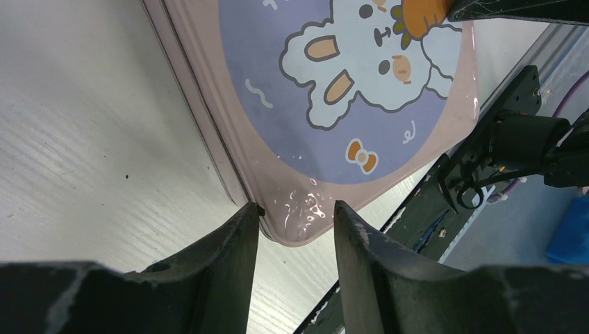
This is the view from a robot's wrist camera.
**How far forward must the end effector still travel before its fingertips draw even with the pink divided box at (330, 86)?**
5.0cm

**In image terms, is the pink divided box left of the end effector?**
no

